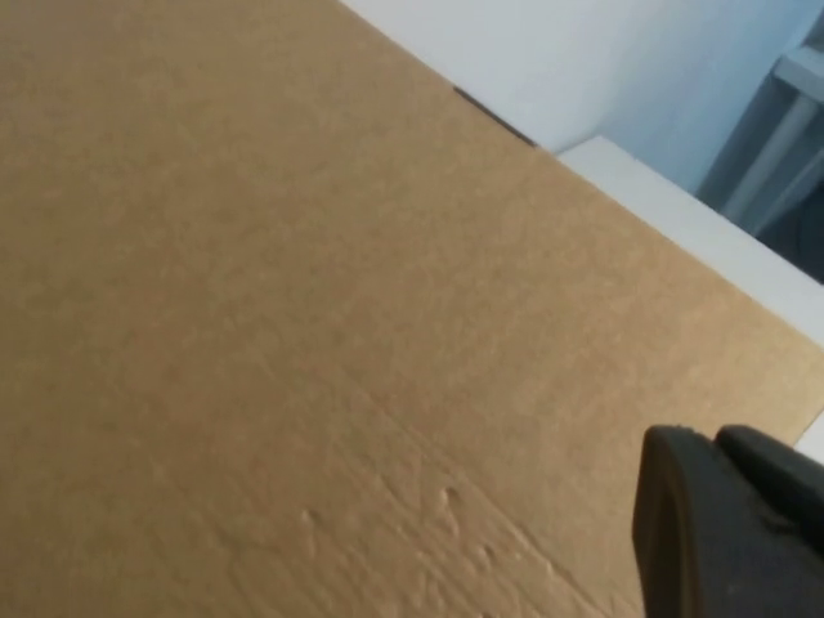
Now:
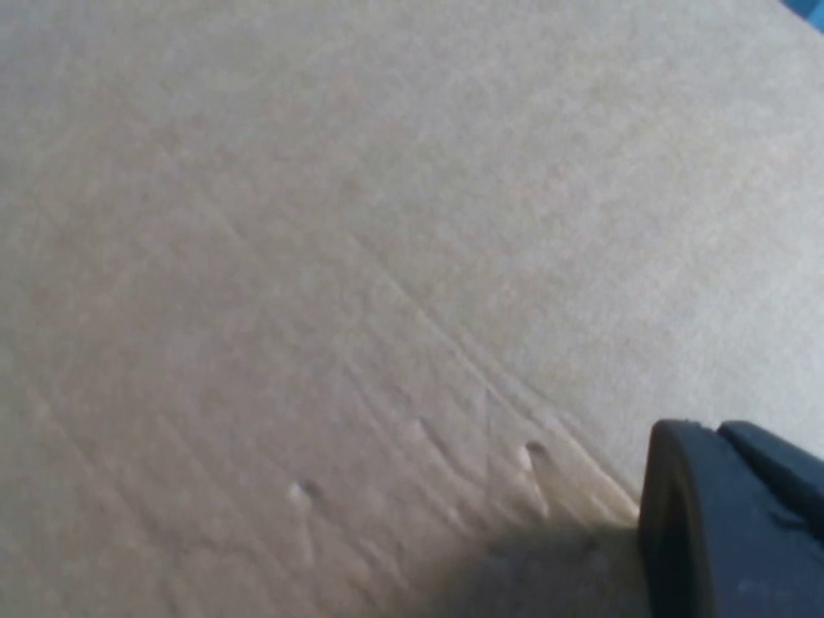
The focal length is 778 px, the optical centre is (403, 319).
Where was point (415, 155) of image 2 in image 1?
[378, 316]
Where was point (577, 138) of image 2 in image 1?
[483, 302]
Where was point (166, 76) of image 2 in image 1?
[224, 273]
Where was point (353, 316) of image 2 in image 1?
[339, 414]
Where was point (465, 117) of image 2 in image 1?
[410, 291]
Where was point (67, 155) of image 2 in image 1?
[167, 323]
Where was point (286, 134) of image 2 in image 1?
[297, 306]
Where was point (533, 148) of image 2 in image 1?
[454, 310]
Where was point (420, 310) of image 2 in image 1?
[380, 411]
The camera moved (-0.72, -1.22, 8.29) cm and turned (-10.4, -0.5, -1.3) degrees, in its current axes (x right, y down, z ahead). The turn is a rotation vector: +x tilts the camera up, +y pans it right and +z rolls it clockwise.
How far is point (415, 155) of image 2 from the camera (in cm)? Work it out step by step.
In image 1: (378, 316)
Lens distortion: small
Corrected for the turn = (378, 316) rotated by (10.4, 0.5, 1.3) degrees = (386, 173)
Disparity in x = 386 - 415 = -29 px
Pixels from centre = 386 - 403 = -17 px
Depth = (focal length * move right - pixels from centre * move ahead) / disparity = (778 * (-0.72) - (-17) * 8.29) / (-29) = (-560.16 - (-140.93)) / (-29) = -419.23 / (-29) = 14.5 cm
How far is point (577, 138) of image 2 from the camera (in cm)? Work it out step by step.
In image 1: (483, 302)
Lens distortion: small
Corrected for the turn = (483, 302) rotated by (10.4, 0.5, 1.3) degrees = (494, 160)
Disparity in x = 494 - 577 = -83 px
Pixels from centre = 494 - 403 = 91 px
Depth = (focal length * move right - pixels from centre * move ahead) / disparity = (778 * (-0.72) - 91 * 8.29) / (-83) = (-560.16 - 754.39) / (-83) = -1314.55 / (-83) = 15.8 cm
